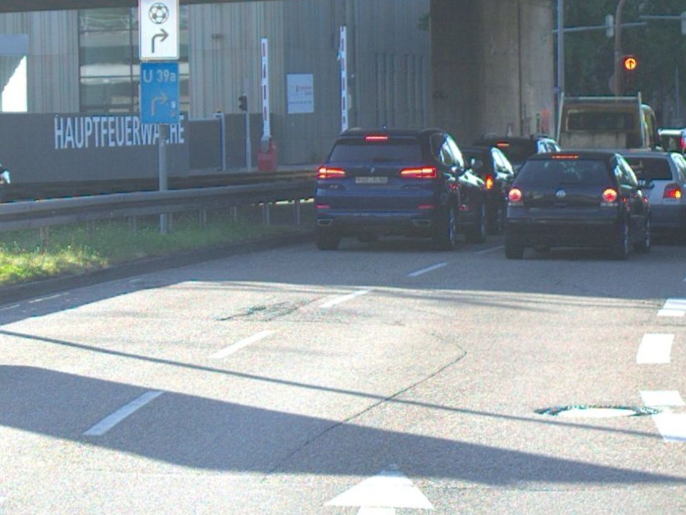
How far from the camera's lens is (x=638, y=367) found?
20.9 meters

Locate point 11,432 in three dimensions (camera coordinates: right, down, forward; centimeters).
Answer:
(-184, 97, 1557)

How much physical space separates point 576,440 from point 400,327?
8988mm

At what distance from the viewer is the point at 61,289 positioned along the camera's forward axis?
2905 cm

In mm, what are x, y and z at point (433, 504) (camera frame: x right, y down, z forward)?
(405, 1102, 12694)

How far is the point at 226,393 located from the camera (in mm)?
18249

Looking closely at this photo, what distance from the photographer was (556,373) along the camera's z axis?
20.2 m

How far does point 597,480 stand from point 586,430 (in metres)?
2.28

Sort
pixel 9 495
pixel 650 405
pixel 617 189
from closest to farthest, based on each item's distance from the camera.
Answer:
pixel 9 495
pixel 650 405
pixel 617 189

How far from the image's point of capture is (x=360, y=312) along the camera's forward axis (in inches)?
1036

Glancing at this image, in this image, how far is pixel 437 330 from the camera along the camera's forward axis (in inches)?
957

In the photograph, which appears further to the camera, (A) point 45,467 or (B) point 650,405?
(B) point 650,405

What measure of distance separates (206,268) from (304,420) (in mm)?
16755

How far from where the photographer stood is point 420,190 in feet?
129

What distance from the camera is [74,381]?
742 inches

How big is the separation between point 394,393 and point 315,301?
908 cm

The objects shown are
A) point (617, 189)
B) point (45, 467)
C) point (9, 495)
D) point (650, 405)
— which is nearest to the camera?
point (9, 495)

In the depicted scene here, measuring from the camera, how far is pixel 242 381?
19.0 m

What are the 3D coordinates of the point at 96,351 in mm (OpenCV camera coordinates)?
(-1899, 721, 21580)

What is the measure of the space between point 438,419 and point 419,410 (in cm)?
63

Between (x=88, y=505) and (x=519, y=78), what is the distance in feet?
175
